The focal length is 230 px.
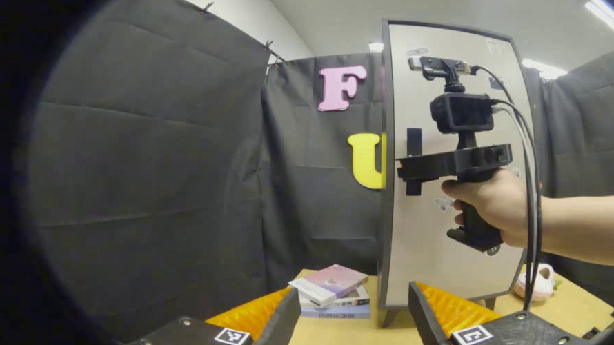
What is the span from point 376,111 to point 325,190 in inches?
22.71

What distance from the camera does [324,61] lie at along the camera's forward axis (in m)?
1.284

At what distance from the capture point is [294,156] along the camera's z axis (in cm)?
122.1

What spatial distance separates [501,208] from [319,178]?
1.022 m

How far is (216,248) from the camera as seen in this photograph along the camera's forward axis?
0.967 m

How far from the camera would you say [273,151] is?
1.252 metres

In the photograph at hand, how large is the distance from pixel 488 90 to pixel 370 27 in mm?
2687

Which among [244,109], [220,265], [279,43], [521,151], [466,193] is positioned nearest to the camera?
[466,193]

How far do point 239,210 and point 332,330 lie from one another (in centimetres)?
78.6

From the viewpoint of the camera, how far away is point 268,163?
4.096 feet

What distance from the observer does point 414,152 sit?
0.410 metres

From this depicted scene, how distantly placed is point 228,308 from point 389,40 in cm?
145.1

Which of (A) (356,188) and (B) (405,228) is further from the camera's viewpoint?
(A) (356,188)

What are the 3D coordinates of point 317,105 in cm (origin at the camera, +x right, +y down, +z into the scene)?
(4.8, -45.8, 127.1)

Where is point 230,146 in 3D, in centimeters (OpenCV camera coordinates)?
(-40.6, -15.1, 110.9)

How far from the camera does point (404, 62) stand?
441 mm

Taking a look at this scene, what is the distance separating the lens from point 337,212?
111.1 centimetres

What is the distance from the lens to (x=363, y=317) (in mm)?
564

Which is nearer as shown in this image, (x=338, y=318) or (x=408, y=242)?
(x=408, y=242)

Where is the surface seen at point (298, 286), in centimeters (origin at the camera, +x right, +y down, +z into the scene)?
(-4.9, 45.2, 68.8)

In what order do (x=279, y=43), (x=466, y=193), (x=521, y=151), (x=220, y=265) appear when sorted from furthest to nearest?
1. (x=279, y=43)
2. (x=220, y=265)
3. (x=521, y=151)
4. (x=466, y=193)

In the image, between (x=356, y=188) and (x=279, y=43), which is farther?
(x=279, y=43)

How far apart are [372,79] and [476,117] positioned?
1106mm
